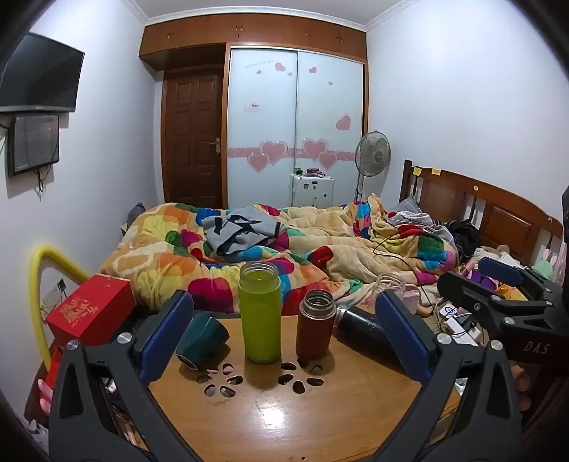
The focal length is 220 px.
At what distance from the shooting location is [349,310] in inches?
14.95

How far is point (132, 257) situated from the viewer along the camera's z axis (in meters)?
0.584

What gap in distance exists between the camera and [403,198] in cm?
162.0

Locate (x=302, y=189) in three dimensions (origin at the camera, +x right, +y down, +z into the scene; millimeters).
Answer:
(147, -337, 1831)

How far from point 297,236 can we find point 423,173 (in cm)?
117.5

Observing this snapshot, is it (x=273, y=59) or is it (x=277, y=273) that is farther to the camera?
(x=273, y=59)

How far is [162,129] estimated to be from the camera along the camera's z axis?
2.248 metres

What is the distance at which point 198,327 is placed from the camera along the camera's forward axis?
1.030 ft

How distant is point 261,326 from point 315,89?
89.69 inches

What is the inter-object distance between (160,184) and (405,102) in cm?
290.3

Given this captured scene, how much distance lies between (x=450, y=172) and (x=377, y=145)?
2.456ft

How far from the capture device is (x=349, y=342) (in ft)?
1.216

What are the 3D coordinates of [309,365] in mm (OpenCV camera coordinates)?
(43, 233, 324)

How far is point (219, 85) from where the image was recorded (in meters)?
2.194

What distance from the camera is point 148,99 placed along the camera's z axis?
1.889 metres

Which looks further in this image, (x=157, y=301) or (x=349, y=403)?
(x=157, y=301)

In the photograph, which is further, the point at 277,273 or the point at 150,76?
the point at 150,76
